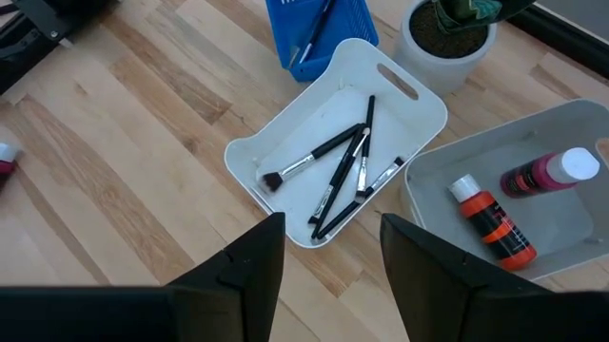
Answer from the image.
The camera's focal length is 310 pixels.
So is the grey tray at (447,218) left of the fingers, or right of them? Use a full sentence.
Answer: Horizontally, the grey tray at (447,218) is offset from the gripper to the right.
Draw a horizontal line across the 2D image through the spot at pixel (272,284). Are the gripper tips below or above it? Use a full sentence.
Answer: In the 2D image, the gripper tips are above the spot at pixel (272,284).
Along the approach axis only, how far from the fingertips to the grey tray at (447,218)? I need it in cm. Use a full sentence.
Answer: The approach depth from the fingertips to the grey tray at (447,218) is about 20.7 centimetres.
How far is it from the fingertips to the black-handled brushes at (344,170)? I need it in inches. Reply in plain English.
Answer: Straight-line range from the fingertips to the black-handled brushes at (344,170): 10.0 inches.
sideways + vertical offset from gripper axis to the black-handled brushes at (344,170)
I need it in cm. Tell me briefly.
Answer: Go 3.6 centimetres to the right and 6.8 centimetres down.
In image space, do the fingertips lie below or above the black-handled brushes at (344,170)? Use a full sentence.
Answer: The fingertips appear below the black-handled brushes at (344,170) in the picture.
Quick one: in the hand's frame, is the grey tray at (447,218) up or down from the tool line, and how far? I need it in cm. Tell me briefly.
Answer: The gripper should go 11.1 centimetres down.
